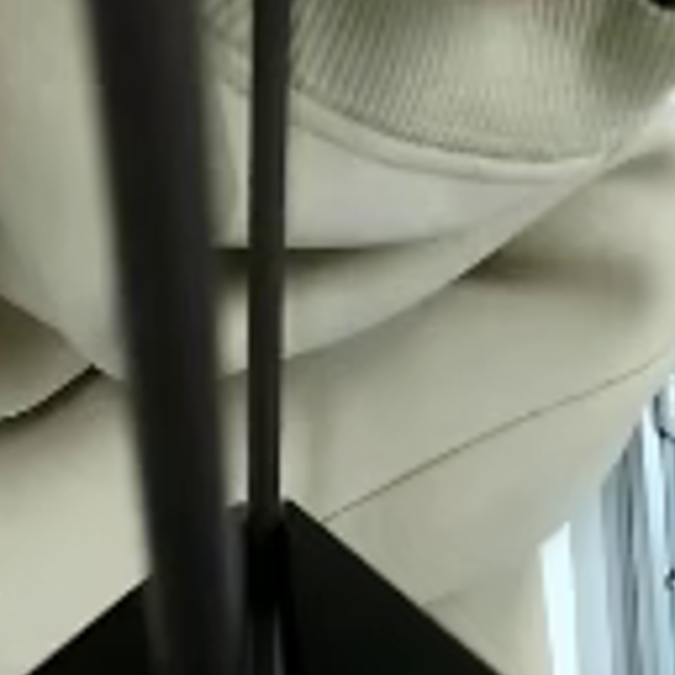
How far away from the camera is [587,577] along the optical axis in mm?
359

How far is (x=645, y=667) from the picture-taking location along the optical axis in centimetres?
36.2

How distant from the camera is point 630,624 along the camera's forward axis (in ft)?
1.19

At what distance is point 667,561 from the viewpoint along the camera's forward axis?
0.37m

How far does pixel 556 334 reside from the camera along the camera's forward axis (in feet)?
0.88

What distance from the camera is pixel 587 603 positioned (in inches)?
14.09

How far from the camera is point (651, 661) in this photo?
36.3cm

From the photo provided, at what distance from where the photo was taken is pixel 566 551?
0.36m
